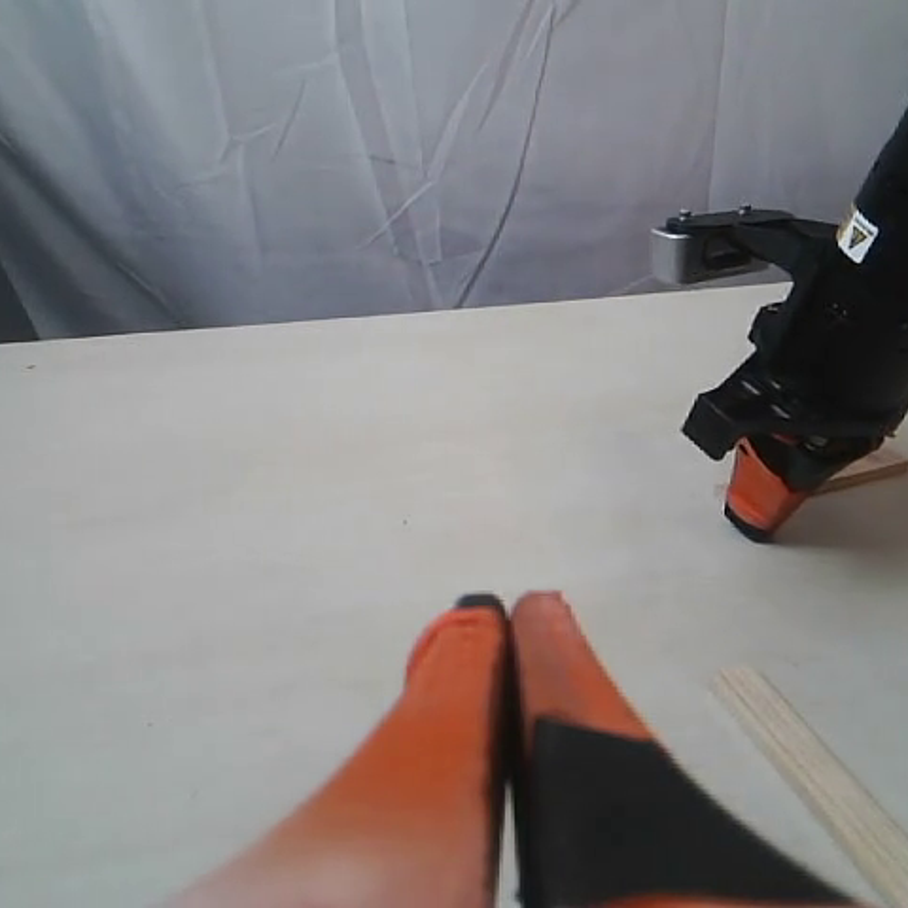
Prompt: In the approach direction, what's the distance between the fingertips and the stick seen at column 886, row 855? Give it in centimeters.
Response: 14.1cm

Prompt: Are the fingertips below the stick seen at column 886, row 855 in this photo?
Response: No

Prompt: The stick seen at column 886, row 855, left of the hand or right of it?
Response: Right

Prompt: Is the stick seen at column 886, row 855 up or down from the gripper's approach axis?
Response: Down

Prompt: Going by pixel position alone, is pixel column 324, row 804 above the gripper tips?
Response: No

